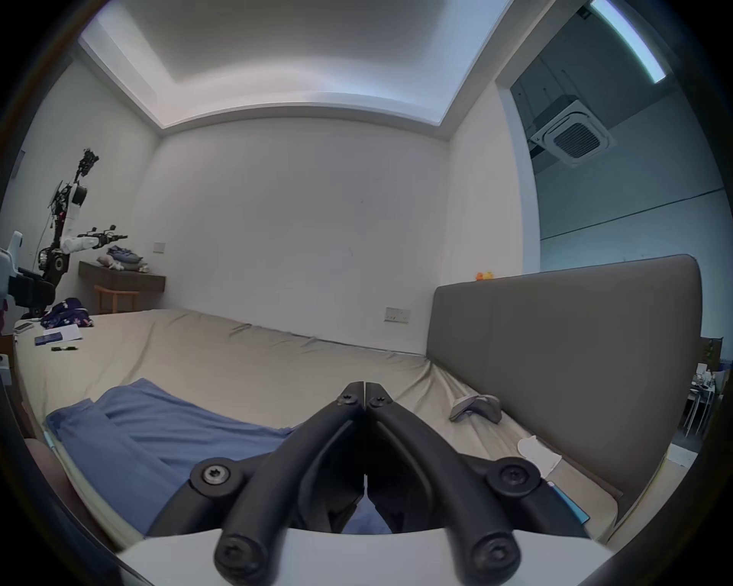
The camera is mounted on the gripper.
Query: How long would a straight line from the spot at pixel (279,327) to the spot at pixel (351,395) be?
A: 149 centimetres B: 40 centimetres C: 77 centimetres
Result: A
Query: depth from camera for the spot at pixel (331,282)
A: 368 centimetres B: 147 centimetres C: 233 centimetres
Result: B
Query: From the spot at pixel (430,397), how far is the spot at pixel (331,282)?
A: 67 centimetres B: 149 centimetres C: 100 centimetres
Result: C
